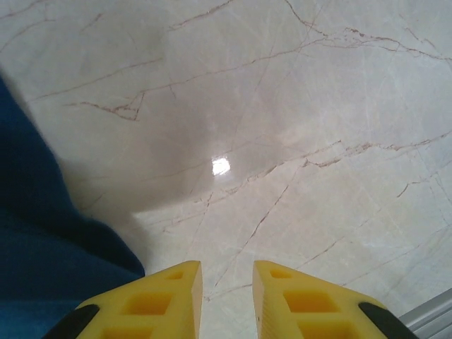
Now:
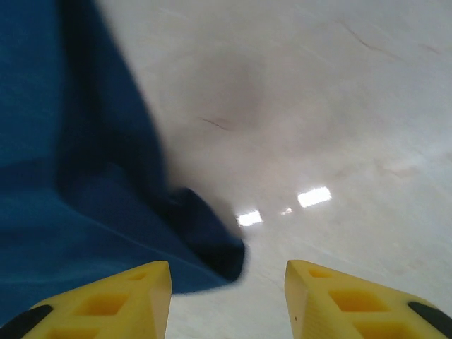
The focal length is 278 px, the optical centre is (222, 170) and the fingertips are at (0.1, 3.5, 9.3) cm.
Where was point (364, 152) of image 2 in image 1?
[289, 142]
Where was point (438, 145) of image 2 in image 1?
[354, 132]
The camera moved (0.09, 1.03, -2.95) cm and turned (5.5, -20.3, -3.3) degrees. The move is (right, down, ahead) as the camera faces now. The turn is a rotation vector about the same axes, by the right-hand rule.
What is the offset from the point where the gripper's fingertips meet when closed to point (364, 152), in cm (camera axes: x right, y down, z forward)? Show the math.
Match in image 1: (289, 142)
Lens distortion: small
Corrected for the turn = (289, 142) rotated by (-5.5, 20.3, 3.3) degrees = (409, 174)
Disparity in x = 409 - 364 = 45 px
Pixels from centre = 409 - 222 = 187 px
Depth = (focal length * move right - pixels from centre * move ahead) / disparity = (278 * 0.09 - 187 * (-2.95)) / 45 = (25.02 - (-551.65)) / 45 = 576.67 / 45 = 12.8 cm
Right of the camera = (x - centre x) * depth / focal length = (364 - 222) * 12.8 / 278 = 6.5 cm
Down from the camera = (y - centre y) * depth / focal length = (152 - 170) * 12.8 / 278 = -0.8 cm
Offset = (right, down, depth) - fingertips = (6.5, -0.8, 12.8) - (0.1, 3.5, 9.3) = (6.4, -4.3, 3.5) cm
Between the fingers? no
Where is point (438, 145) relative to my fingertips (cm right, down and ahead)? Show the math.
Match in image 1: (354, 132)
Lens distortion: small
Corrected for the turn = (354, 132) rotated by (-5.5, 20.3, 3.3) degrees = (507, 165)
Disparity in x = 507 - 438 = 69 px
Pixels from centre = 507 - 222 = 285 px
Depth = (focal length * move right - pixels from centre * move ahead) / disparity = (278 * 0.09 - 285 * (-2.95)) / 69 = (25.02 - (-840.75)) / 69 = 865.77 / 69 = 12.5 cm
Right of the camera = (x - centre x) * depth / focal length = (438 - 222) * 12.5 / 278 = 9.7 cm
Down from the camera = (y - centre y) * depth / focal length = (145 - 170) * 12.5 / 278 = -1.1 cm
Offset = (right, down, depth) - fingertips = (9.7, -1.1, 12.5) - (0.1, 3.5, 9.3) = (9.6, -4.6, 3.2) cm
Between the fingers? no
